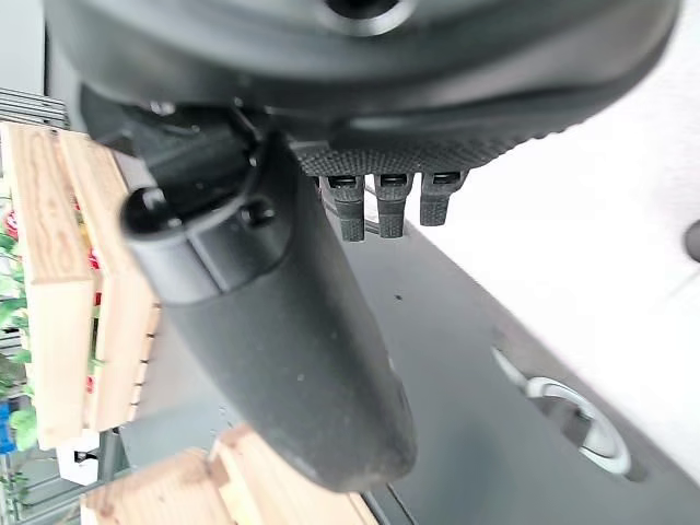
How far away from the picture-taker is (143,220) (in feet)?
0.174

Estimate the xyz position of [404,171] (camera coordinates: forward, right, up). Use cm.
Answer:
(8.7, 1.5, 2.7)

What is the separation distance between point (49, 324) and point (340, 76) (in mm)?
498

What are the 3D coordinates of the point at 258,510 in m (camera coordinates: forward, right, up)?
(0.214, -0.059, -0.153)

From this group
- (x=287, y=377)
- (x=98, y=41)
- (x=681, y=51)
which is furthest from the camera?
(x=681, y=51)

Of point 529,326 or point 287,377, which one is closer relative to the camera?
point 287,377

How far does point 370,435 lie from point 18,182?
59.8 cm

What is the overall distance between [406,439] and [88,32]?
10.8cm

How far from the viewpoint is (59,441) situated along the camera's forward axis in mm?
529

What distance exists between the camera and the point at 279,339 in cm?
6.2

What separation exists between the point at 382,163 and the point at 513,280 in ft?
1.760

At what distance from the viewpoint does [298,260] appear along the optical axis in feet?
0.200

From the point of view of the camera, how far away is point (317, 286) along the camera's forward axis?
65mm

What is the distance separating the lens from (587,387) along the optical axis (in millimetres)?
489

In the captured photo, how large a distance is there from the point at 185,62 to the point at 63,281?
0.445 m

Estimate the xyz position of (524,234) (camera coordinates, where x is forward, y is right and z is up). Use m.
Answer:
(0.528, 0.280, 0.063)

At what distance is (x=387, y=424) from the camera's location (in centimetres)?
8.7

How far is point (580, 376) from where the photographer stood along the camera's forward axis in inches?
19.51

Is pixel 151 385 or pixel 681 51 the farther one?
pixel 151 385

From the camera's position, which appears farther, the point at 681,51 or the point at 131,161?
the point at 131,161

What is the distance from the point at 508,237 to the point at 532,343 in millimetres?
177

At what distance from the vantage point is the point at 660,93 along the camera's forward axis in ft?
1.346

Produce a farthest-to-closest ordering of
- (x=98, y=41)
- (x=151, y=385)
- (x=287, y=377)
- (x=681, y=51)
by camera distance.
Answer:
(x=151, y=385) > (x=681, y=51) > (x=287, y=377) > (x=98, y=41)
